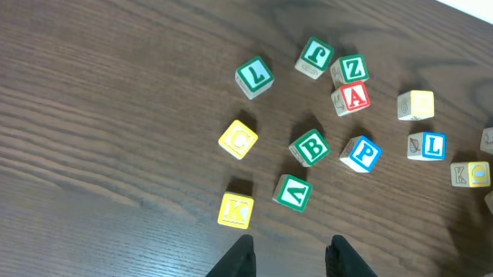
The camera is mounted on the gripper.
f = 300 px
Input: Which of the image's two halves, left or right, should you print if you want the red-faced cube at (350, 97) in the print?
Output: Right
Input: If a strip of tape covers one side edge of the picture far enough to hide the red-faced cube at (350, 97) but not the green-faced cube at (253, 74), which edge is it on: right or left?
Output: Right
